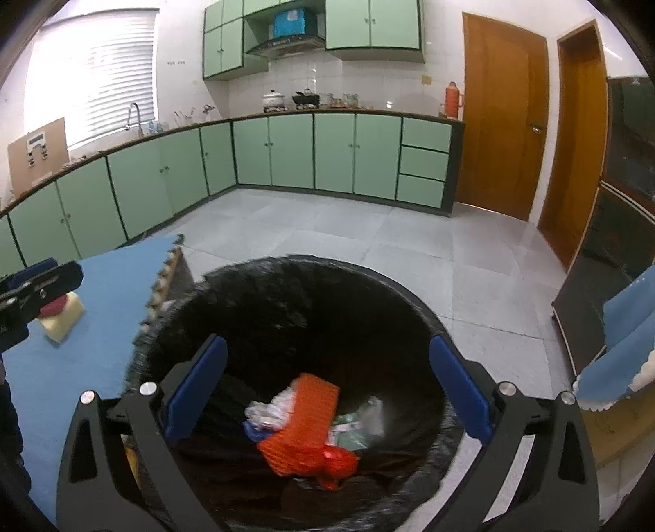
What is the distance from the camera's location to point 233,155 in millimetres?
2262

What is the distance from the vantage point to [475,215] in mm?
1864

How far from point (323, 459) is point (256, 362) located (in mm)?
178

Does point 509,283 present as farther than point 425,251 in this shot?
No

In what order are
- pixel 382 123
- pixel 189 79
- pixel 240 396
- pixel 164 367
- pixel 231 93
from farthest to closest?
pixel 231 93
pixel 189 79
pixel 382 123
pixel 240 396
pixel 164 367

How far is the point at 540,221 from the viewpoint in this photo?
1683mm

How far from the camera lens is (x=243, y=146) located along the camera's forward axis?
2.17 meters

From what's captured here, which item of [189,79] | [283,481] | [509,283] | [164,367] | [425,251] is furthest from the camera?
[189,79]

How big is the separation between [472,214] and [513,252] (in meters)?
0.62

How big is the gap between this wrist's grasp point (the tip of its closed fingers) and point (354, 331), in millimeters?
215

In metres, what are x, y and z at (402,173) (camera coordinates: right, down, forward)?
(0.555, -0.721, 1.763)

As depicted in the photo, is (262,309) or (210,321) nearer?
(210,321)

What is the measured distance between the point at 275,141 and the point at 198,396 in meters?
2.32

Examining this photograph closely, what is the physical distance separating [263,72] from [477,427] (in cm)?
313.5

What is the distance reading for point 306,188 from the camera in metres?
2.18

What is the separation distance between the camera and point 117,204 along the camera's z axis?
1272 mm

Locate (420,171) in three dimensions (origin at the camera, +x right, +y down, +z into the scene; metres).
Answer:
(0.679, -0.723, 1.693)

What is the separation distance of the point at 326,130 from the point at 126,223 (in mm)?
1724

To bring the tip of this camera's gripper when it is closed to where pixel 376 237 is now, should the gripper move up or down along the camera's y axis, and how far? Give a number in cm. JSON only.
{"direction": "up", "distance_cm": 22.1}

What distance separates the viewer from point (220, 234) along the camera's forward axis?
1571mm

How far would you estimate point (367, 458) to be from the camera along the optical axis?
0.866 feet

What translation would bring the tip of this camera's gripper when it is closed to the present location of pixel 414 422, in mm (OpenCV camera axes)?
(88, 125, 87)

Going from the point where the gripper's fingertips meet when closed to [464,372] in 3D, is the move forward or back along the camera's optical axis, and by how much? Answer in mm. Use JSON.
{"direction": "back", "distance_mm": 54}

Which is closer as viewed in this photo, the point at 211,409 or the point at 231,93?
the point at 211,409

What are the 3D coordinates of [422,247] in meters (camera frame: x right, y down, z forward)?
(0.546, -0.119, 1.404)

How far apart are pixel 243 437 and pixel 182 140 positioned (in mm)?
2151

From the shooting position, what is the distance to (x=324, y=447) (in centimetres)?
29.2
